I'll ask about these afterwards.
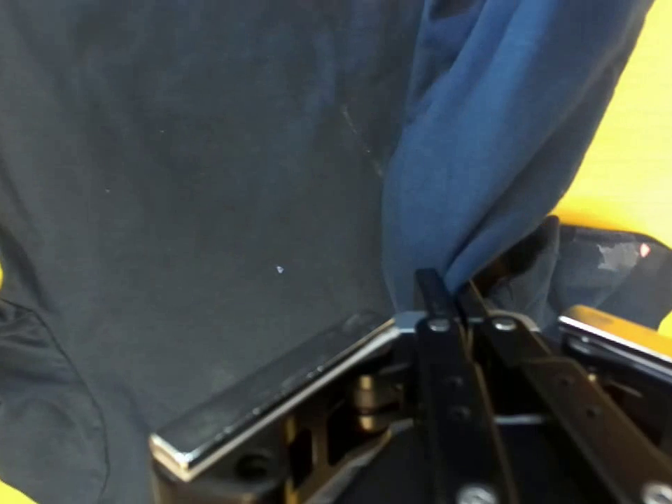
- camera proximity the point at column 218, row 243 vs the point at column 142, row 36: the point at column 142, row 36
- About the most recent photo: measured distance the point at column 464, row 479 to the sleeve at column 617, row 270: 25.2 cm
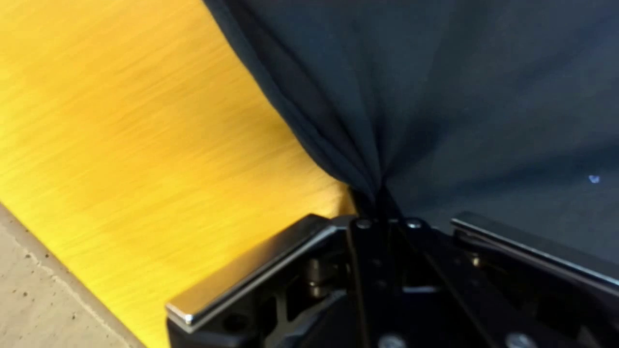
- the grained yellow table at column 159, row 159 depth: 17.9 cm
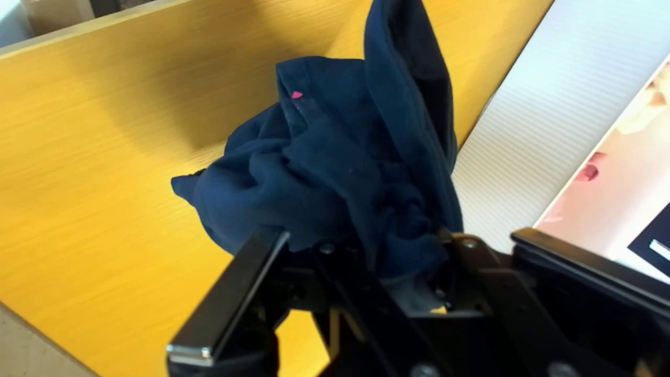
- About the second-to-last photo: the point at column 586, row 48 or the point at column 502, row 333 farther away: the point at column 586, row 48
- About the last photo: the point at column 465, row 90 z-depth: 49.6 cm
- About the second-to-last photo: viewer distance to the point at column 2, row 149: 17.8 cm
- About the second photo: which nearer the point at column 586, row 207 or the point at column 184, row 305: the point at column 184, row 305
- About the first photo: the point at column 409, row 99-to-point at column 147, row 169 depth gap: 3.7 cm
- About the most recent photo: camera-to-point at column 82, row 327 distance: 46.4 cm
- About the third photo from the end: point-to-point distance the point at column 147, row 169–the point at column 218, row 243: 5.4 cm
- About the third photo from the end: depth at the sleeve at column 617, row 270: 28.0 cm
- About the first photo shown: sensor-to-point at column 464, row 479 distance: 7.1 cm
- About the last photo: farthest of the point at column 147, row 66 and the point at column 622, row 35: the point at column 622, row 35
